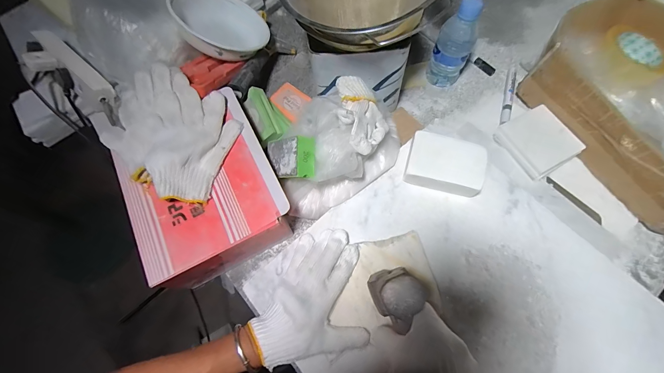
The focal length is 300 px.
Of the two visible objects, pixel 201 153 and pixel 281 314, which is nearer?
pixel 281 314

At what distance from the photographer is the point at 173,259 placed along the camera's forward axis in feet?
1.297

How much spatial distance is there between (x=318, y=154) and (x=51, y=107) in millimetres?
493

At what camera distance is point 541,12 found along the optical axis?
630mm

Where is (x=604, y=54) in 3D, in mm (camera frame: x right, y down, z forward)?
(437, -212, 476)

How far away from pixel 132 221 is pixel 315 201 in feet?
0.837

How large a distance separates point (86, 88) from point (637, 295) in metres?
0.906

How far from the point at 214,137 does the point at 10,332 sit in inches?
52.87

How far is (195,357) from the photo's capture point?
0.326 m

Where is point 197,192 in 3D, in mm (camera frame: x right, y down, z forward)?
(-186, 9, 409)

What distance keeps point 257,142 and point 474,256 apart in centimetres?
35.6

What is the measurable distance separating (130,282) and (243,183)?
1.157 metres

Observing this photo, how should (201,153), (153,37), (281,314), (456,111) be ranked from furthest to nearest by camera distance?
(456,111) > (153,37) > (201,153) > (281,314)

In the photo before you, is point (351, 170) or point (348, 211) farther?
point (348, 211)

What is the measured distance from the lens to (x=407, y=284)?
0.283 m

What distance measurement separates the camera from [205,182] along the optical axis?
0.418m

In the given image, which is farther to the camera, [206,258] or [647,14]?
[647,14]

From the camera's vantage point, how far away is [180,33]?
498mm

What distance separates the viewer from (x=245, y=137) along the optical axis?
1.438ft

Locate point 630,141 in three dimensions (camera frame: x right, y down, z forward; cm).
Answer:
(42.4, -6.4, 42.0)

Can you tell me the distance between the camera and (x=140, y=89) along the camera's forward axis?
0.456m

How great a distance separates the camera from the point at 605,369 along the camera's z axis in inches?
14.52

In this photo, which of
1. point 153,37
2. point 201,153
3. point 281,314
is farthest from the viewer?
point 153,37
